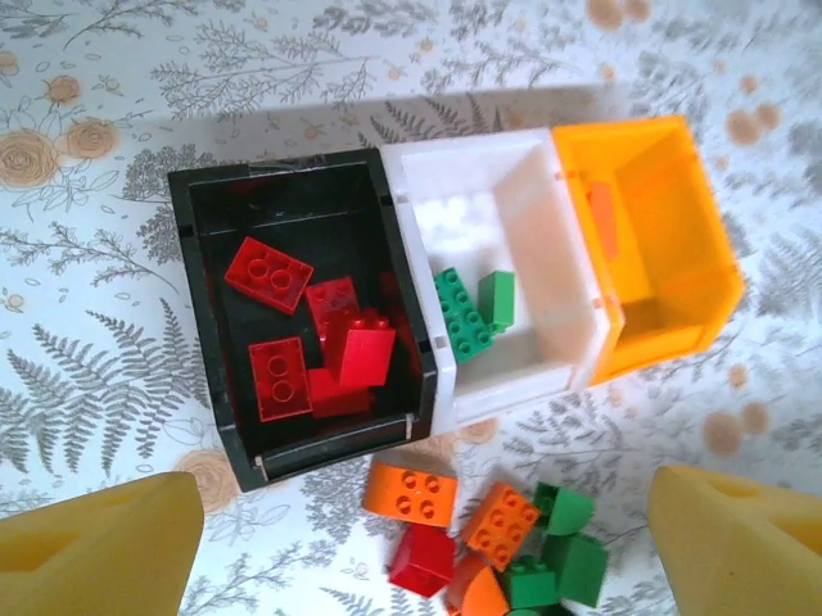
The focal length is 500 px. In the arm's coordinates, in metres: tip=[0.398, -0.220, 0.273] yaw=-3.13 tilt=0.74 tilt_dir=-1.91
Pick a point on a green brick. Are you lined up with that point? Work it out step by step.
Green brick: pixel (469, 334)
Going straight down, the gripper lands at: (314, 450)
Offset right in the image ≈ 0.107 m
Offset up in the image ≈ 0.076 m
Image right, in the arm's axes = (cos(yaw), sin(yaw)) = (cos(-3.13), sin(-3.13)) = (-1.000, -0.012)
Image up, in the arm's axes = (-sin(yaw), cos(yaw)) = (0.012, -1.000)
Move = offset right × image right + offset up × image up = 0.107 × (-1.000, -0.012) + 0.076 × (0.012, -1.000) = (-0.106, -0.077) m
Target = tip + move = (0.398, -0.220) + (-0.106, -0.077) = (0.292, -0.297) m
Length of the move = √((-0.106)² + (-0.077)²) = 0.131 m
Lined up (within 0.02 m)? 0.131 ≥ 0.02, so no
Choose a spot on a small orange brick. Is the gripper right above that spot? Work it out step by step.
Small orange brick: pixel (497, 529)
Going straight down, the gripper lands at: (314, 450)
Offset right in the image ≈ 0.126 m
Offset up in the image ≈ -0.055 m
Image right, in the arm's axes = (cos(yaw), sin(yaw)) = (cos(-3.13), sin(-3.13)) = (-1.000, -0.012)
Image up, in the arm's axes = (-sin(yaw), cos(yaw)) = (0.012, -1.000)
Move = offset right × image right + offset up × image up = 0.126 × (-1.000, -0.012) + (-0.055) × (0.012, -1.000) = (-0.127, 0.053) m
Target = tip + move = (0.398, -0.220) + (-0.127, 0.053) = (0.271, -0.167) m
Length of the move = √((-0.127)² + 0.053²) = 0.138 m
Lined up (within 0.02 m)? 0.138 ≥ 0.02, so no
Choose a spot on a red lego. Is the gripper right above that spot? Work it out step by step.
Red lego: pixel (263, 272)
Going straight down, the gripper lands at: (314, 450)
Offset right in the image ≈ -0.035 m
Offset up in the image ≈ 0.111 m
Image right, in the arm's axes = (cos(yaw), sin(yaw)) = (cos(-3.13), sin(-3.13)) = (-1.000, -0.012)
Image up, in the arm's axes = (-sin(yaw), cos(yaw)) = (0.012, -1.000)
Move = offset right × image right + offset up × image up = -0.035 × (-1.000, -0.012) + 0.111 × (0.012, -1.000) = (0.036, -0.111) m
Target = tip + move = (0.398, -0.220) + (0.036, -0.111) = (0.434, -0.331) m
Length of the move = √(0.036² + (-0.111)²) = 0.117 m
Lined up (within 0.02 m)? 0.117 ≥ 0.02, so no
